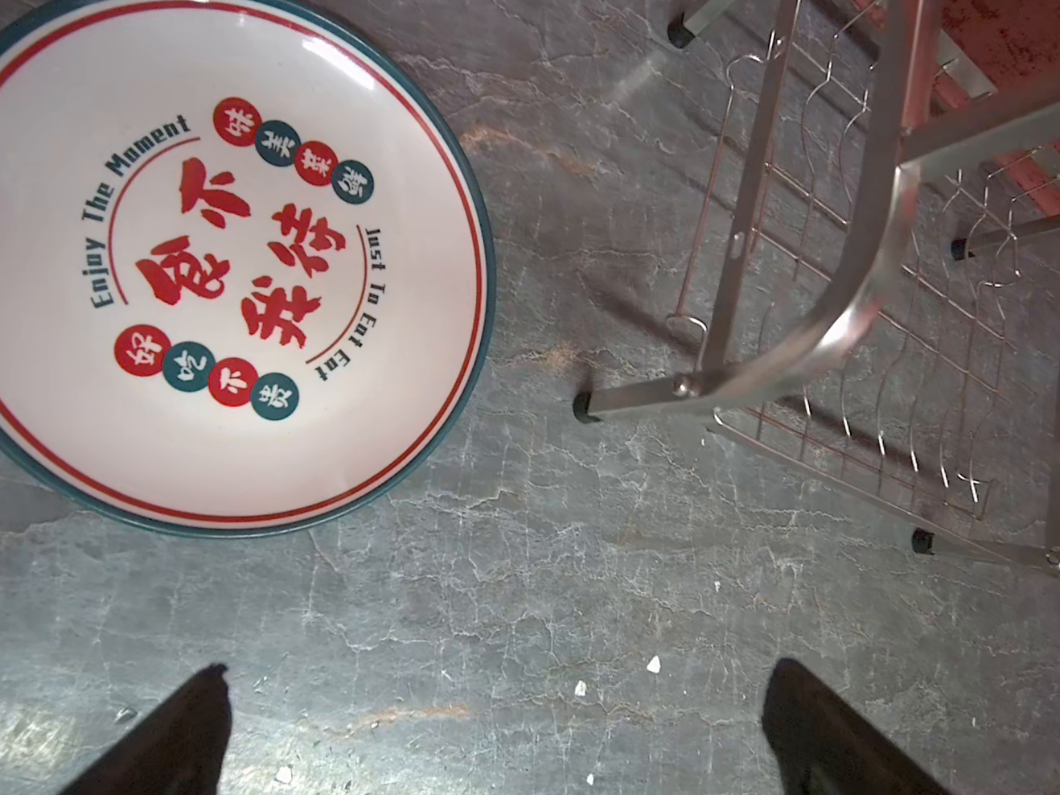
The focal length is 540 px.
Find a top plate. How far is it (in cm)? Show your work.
Location: (201, 245)
Edge pixels: (74, 497), (323, 17)
Size in the image = √((323 - 74)² + (497 - 17)²) = 541 px
Actual size ≈ 19.2 cm
Distance from the camera = focal length × actual size / size in the image = 540 × 19.2 / 541 = 19.2 cm
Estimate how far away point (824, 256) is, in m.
0.384
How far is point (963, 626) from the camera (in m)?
0.426
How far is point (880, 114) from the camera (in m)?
0.173
